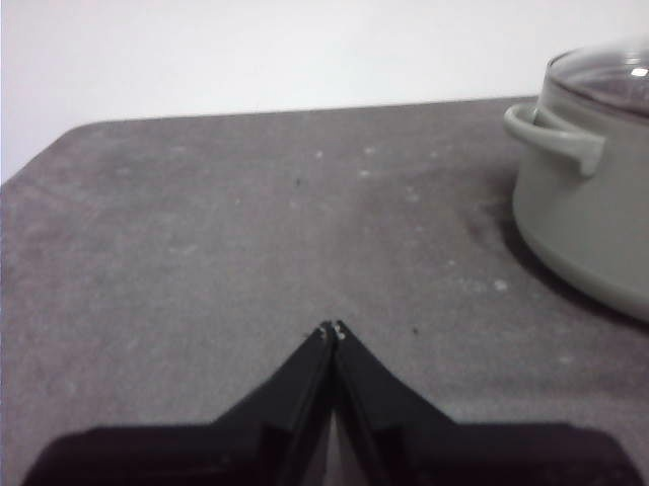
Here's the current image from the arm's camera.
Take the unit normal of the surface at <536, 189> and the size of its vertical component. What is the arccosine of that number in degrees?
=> 88
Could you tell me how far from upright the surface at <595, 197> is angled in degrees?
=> 1
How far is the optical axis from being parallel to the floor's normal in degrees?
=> 58
